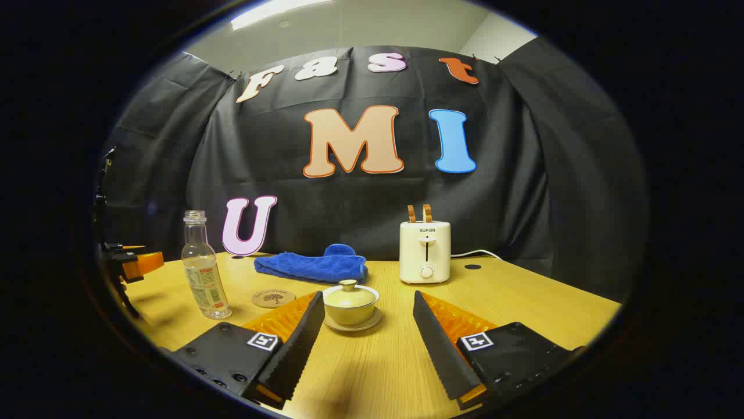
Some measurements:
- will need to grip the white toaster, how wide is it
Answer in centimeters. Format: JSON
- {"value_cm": 12.5}
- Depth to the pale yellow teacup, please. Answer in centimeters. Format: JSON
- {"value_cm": 22.2}
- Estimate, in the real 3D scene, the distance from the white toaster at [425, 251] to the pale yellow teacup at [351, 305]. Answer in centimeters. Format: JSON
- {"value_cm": 25.6}
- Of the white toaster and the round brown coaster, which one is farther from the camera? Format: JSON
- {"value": "white toaster"}
